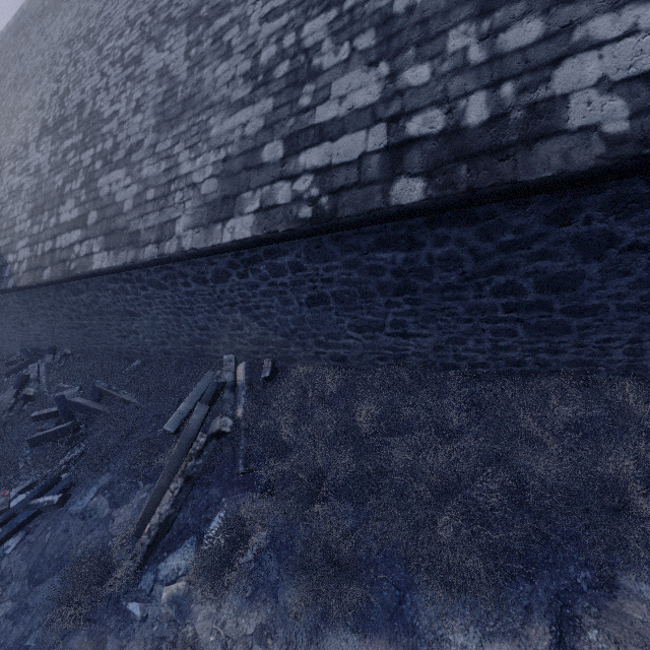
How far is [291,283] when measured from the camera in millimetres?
4645

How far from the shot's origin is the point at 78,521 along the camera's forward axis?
5176mm

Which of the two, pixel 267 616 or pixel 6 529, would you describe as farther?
pixel 6 529

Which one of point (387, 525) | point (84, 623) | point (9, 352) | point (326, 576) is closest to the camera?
point (326, 576)

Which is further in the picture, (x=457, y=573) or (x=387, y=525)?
(x=387, y=525)

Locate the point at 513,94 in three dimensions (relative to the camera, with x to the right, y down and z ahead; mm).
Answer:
(1593, -1945, 2748)

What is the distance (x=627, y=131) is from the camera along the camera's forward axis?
2328 mm

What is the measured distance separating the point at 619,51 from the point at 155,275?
6281 mm

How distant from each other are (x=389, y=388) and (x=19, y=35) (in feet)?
52.3

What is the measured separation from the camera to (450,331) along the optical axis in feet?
13.6

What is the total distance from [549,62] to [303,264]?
9.89ft

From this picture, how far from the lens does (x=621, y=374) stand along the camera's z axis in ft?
12.0

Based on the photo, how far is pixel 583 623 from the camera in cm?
262

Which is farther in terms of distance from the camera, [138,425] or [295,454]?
[138,425]

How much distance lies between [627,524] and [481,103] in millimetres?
3873

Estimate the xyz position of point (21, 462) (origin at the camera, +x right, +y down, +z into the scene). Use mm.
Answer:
(-6457, 2931, 6922)

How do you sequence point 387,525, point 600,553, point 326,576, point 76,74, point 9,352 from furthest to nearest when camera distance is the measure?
point 9,352 → point 76,74 → point 387,525 → point 326,576 → point 600,553

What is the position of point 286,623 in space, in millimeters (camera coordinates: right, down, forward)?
(-387, 3026, 3299)

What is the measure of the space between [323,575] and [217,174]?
198 inches

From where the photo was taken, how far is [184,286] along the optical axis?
5.67m

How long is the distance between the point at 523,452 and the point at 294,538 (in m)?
2.69

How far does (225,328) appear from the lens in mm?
6051

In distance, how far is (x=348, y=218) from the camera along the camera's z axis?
3424 millimetres
